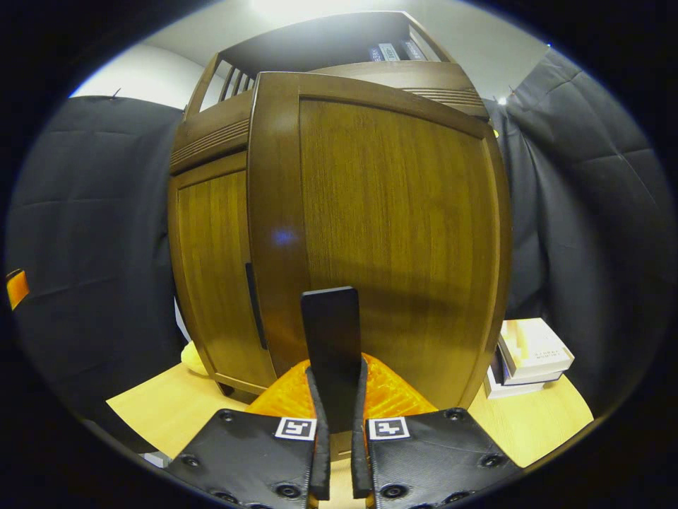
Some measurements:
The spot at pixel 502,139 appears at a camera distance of 804 millimetres.
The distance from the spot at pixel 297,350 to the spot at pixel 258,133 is 179 millimetres.
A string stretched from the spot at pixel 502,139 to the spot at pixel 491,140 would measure 1071 millimetres.
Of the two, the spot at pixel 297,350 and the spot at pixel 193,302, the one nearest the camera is the spot at pixel 297,350.
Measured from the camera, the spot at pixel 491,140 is 178 millimetres away.
